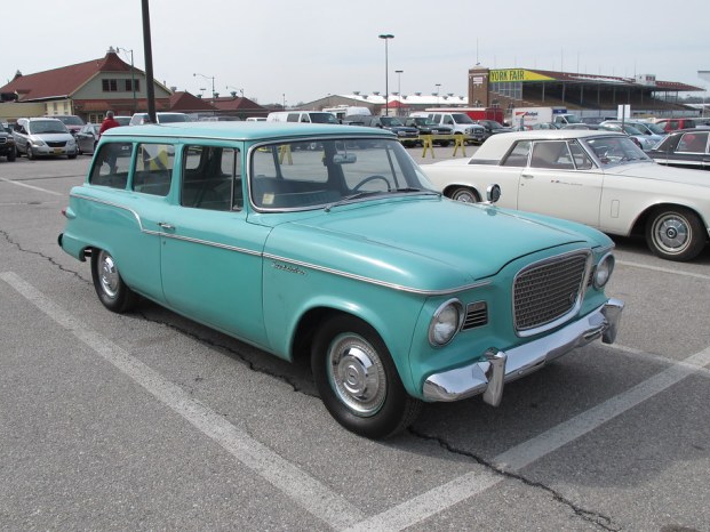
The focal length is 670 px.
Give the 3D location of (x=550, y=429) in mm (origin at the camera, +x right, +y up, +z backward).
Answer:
(1101, -924, -3802)

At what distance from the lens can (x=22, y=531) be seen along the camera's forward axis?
288 centimetres

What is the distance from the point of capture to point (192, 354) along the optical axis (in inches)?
197

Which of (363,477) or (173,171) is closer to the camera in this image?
(363,477)

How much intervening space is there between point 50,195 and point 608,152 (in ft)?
38.2

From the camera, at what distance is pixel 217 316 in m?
4.47

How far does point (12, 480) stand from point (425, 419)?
2.21m

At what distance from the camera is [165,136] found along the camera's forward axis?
5056 millimetres

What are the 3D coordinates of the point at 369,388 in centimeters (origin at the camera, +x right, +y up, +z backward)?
(8, -66, -360)

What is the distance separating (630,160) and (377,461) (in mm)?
6949

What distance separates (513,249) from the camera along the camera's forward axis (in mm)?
3619

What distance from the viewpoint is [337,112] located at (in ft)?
149

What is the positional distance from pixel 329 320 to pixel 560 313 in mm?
1353

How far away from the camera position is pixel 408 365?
3.29 metres

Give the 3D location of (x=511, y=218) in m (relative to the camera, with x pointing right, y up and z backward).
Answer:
(1.01, 0.30, -4.33)

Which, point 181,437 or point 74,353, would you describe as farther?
point 74,353

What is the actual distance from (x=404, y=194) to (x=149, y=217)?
6.25ft

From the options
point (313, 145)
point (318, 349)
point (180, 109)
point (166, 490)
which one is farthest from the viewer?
point (180, 109)

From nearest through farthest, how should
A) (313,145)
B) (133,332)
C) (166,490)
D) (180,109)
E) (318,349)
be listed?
(166,490) → (318,349) → (313,145) → (133,332) → (180,109)

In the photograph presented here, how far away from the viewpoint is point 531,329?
3690 mm

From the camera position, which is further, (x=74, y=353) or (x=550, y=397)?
(x=74, y=353)

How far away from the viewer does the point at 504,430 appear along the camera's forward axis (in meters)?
3.79

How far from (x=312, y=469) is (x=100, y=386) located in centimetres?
180
